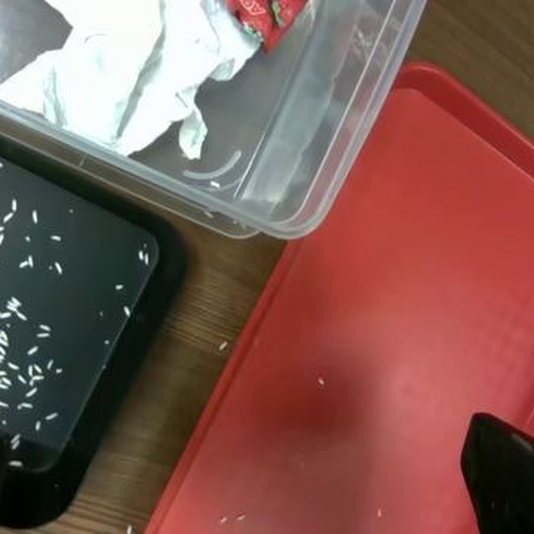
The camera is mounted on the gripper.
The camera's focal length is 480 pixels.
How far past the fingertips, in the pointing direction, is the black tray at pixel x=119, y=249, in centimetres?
Estimated 19.3 centimetres.
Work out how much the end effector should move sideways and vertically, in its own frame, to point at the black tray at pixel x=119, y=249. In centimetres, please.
The sideways and vertical offset from the gripper's axis to the black tray at pixel x=119, y=249 is 6.8 centimetres to the left and 4.5 centimetres down.
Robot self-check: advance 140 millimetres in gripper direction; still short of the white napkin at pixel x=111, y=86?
Yep.
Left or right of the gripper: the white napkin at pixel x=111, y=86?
For the white napkin at pixel x=111, y=86, it's left.
